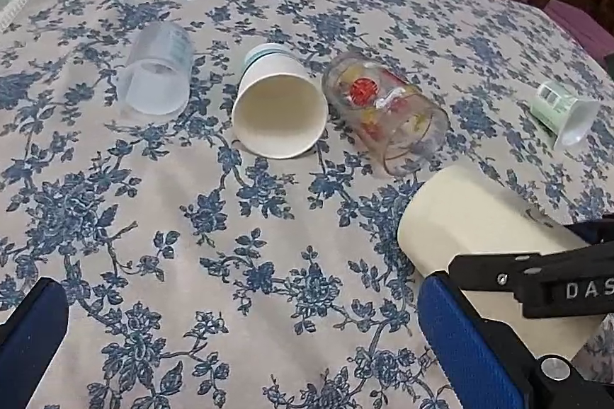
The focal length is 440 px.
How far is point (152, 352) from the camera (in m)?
0.21
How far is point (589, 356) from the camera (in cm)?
21.2
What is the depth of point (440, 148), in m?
0.36
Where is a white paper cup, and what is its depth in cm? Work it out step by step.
Pixel: (278, 107)
Edges: (237, 92), (327, 112)
Apparent span = √((327 − 237)² + (112 − 92)²) = 92 px
Physical span ≈ 6.8 cm
Distance from the camera = focal length × physical span ÷ apparent span = 440 × 6.8 ÷ 92 = 32.5 cm
